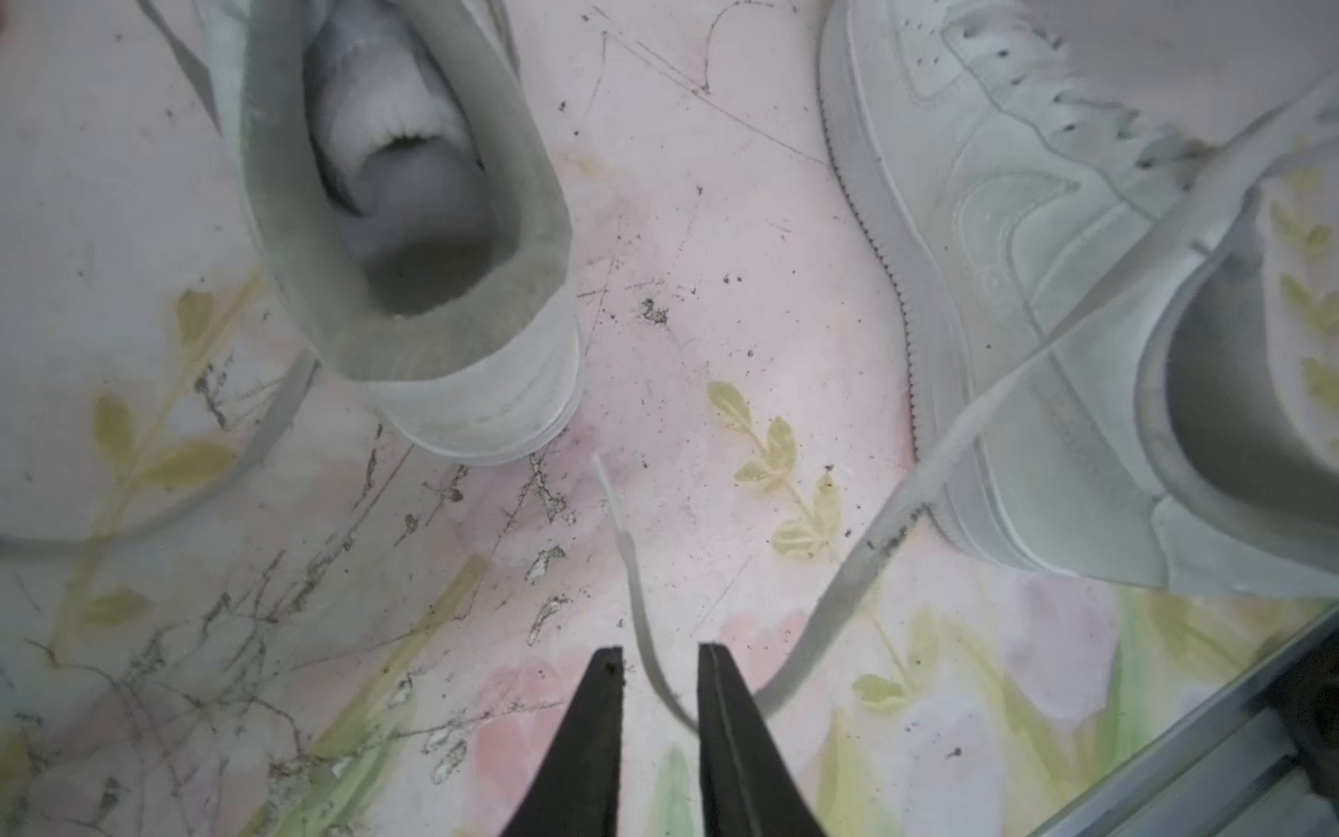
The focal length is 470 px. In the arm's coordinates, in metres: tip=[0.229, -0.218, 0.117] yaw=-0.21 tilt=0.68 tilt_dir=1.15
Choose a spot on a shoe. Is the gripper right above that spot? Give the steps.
Shoe: pixel (471, 338)
Where the gripper would land: (618, 589)
Offset right in the image ≈ -0.037 m
Offset up in the image ≈ 0.060 m
Image right, in the arm's axes = (cos(yaw), sin(yaw)) = (cos(-0.21), sin(-0.21)) = (0.978, -0.208)
Image up, in the arm's axes = (-sin(yaw), cos(yaw)) = (0.208, 0.978)
Move = offset right · image right + offset up · image up = -0.037 · (0.978, -0.208) + 0.060 · (0.208, 0.978) = (-0.024, 0.066) m
New position = tip + move = (0.229, -0.218) + (-0.024, 0.066) = (0.205, -0.152) m
Length of the move = √((-0.024)² + 0.066²) = 0.070 m
Lined up (within 0.02 m)? 0.070 ≥ 0.02, so no
